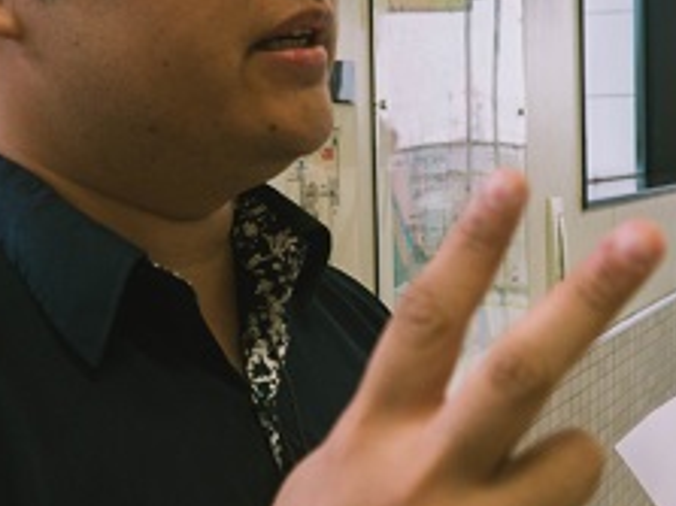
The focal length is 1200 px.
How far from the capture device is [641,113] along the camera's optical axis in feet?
20.0

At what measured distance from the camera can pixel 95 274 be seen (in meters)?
0.84

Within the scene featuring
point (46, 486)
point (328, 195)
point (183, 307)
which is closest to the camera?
point (46, 486)

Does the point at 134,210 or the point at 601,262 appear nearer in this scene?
the point at 601,262

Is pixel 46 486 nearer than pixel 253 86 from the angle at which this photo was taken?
Yes

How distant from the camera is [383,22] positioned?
235cm

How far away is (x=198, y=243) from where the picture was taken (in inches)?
40.1

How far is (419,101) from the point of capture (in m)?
2.55

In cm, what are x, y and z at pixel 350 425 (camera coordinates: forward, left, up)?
(54, -1, -8)

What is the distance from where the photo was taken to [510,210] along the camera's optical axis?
0.51 m

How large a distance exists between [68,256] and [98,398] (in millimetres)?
104

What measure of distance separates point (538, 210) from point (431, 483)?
8.98 ft

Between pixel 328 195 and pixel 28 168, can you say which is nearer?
pixel 28 168

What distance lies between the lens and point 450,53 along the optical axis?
2656 mm

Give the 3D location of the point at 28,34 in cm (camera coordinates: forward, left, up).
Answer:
(91, 23, 16)

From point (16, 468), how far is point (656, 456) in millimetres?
543

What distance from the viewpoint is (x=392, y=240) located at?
2451mm

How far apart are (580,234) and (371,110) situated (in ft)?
4.56

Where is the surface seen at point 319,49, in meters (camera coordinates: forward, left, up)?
(0.95, 0.01, 0.16)

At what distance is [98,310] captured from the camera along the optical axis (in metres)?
0.83

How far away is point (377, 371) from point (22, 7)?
0.51 m

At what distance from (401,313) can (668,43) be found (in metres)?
5.82

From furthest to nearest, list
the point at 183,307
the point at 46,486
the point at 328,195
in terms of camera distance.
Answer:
1. the point at 328,195
2. the point at 183,307
3. the point at 46,486
